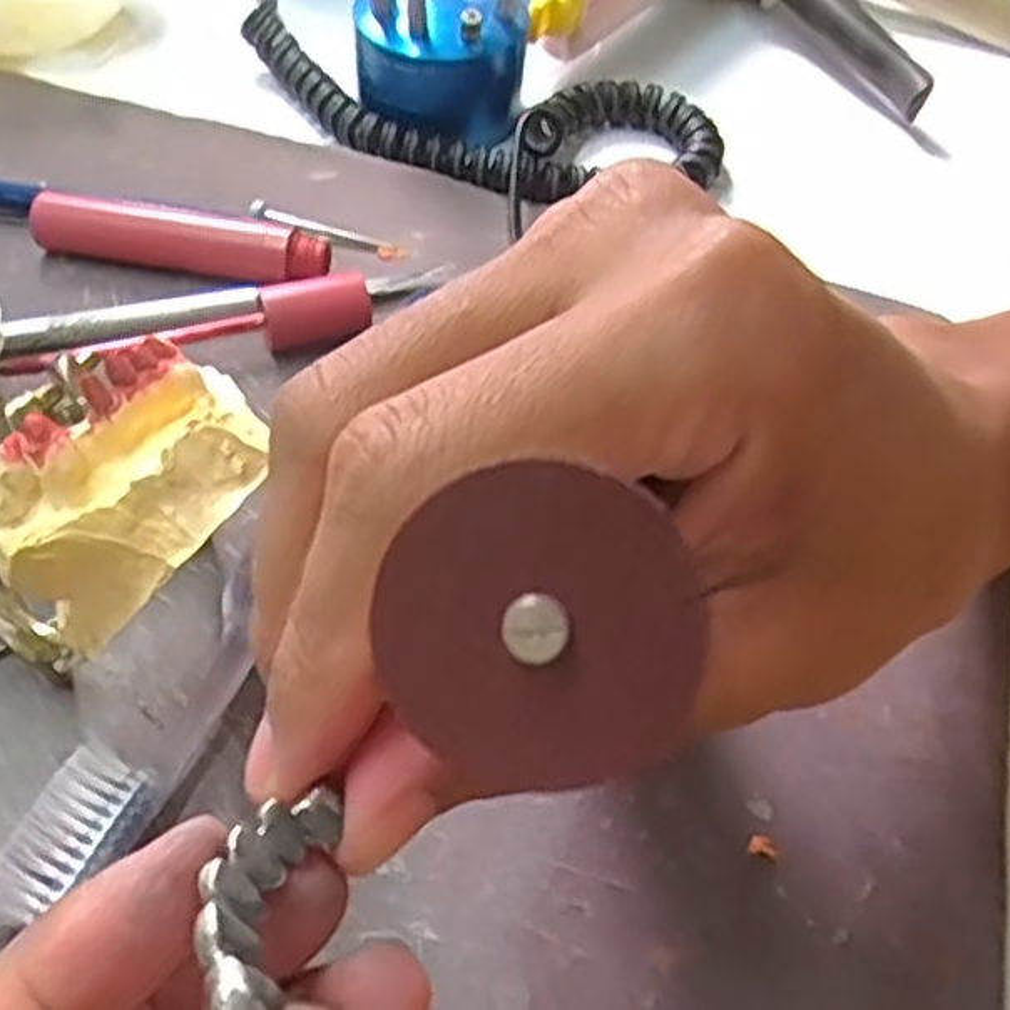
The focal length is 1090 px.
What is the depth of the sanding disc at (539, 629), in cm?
8.4
